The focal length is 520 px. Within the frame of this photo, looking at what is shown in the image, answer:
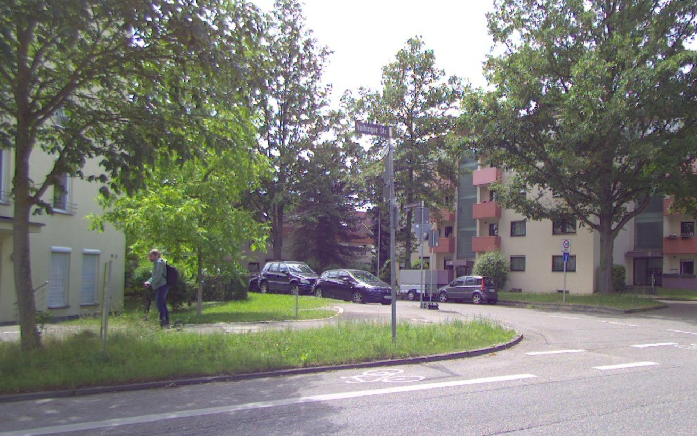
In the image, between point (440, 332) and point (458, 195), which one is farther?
point (458, 195)

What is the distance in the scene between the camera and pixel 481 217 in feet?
146

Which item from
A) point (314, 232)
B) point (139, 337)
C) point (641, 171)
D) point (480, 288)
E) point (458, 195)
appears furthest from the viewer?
point (314, 232)

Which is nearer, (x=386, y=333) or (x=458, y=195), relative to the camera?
(x=386, y=333)

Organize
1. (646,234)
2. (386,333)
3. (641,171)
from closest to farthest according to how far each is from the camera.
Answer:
(386,333), (641,171), (646,234)

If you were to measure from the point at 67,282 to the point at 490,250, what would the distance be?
2962 cm

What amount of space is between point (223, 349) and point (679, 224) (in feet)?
132

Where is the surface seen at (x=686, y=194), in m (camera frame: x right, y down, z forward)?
(19.07, -1.28, 28.56)

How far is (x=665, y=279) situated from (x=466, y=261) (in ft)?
50.6

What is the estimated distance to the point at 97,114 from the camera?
28.0 feet

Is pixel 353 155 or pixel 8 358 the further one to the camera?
pixel 353 155

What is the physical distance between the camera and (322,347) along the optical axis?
8.80 metres

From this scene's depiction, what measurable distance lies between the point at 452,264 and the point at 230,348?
1540 inches

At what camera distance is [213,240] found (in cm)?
1475

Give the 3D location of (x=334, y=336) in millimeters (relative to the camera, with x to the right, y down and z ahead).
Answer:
(-242, 2072, 9491)

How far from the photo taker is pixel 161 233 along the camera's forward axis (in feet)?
47.6

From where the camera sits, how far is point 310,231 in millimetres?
53460

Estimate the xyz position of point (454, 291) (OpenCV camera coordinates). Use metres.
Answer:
(5.89, 3.90, 28.60)

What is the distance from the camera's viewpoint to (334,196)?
4669 centimetres

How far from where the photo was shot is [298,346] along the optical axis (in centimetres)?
877

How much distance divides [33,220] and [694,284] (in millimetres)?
39534

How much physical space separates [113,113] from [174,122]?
112cm

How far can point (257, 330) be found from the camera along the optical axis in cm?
986
